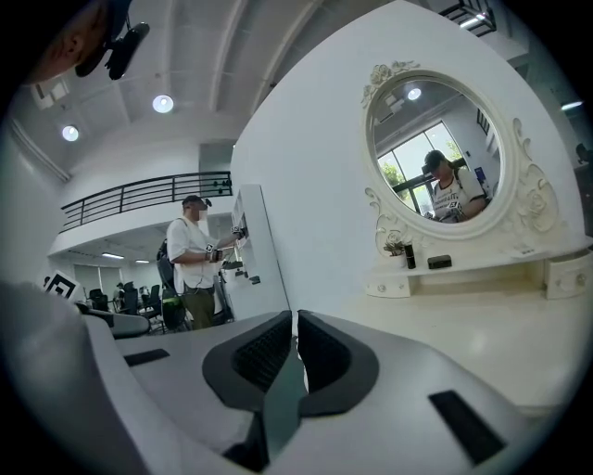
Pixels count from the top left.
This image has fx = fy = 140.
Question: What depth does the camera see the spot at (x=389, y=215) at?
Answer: ~0.48 meters

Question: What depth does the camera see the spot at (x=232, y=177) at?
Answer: ~3.49 meters

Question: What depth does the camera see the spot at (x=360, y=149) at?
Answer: ~0.51 meters

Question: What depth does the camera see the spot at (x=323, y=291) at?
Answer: ~0.95 meters

